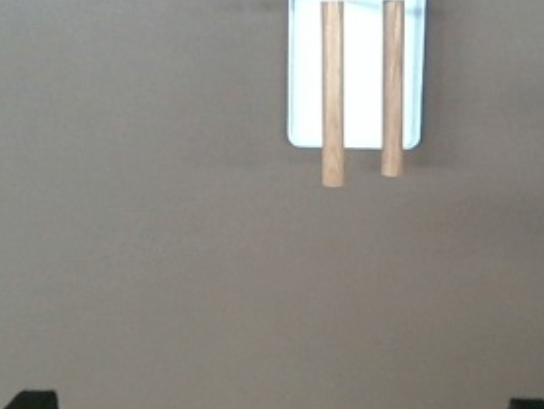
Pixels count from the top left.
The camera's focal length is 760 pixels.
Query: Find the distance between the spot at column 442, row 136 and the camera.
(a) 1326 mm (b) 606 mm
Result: b
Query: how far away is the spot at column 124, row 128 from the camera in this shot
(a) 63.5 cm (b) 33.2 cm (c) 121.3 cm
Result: a
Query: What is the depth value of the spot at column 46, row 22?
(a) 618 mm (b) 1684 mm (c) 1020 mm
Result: a
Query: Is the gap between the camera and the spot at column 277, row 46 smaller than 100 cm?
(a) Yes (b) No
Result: a
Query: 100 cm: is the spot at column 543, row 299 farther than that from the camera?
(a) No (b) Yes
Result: a
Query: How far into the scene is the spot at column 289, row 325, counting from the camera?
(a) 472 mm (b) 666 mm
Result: b
